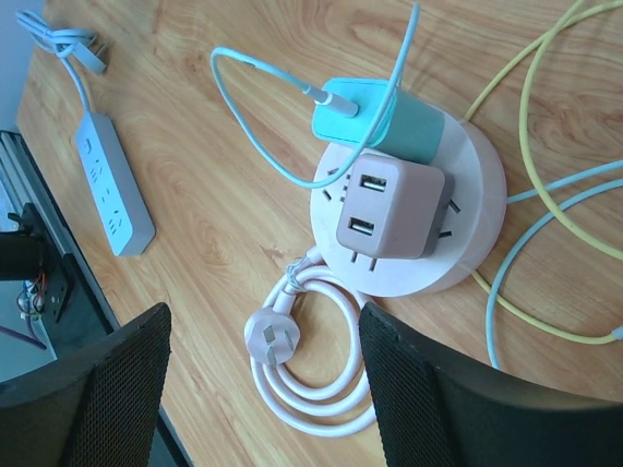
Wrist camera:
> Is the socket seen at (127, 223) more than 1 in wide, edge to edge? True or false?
true
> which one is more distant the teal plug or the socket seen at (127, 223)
the socket
